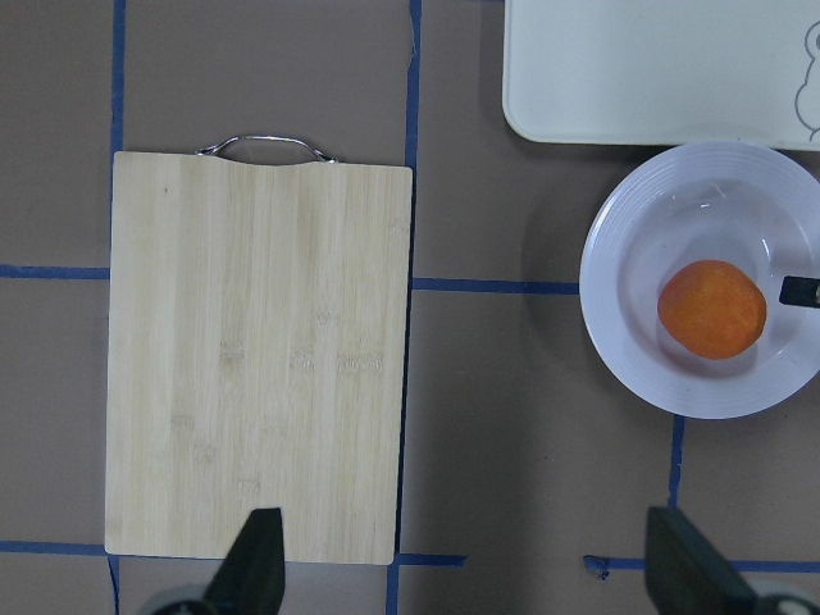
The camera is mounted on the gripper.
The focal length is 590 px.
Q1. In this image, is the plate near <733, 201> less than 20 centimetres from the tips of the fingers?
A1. nope

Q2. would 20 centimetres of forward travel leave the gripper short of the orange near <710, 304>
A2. yep

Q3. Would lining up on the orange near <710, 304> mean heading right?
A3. yep

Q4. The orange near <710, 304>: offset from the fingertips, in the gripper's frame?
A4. right by 21.1 centimetres, up by 2.8 centimetres, forward by 29.8 centimetres

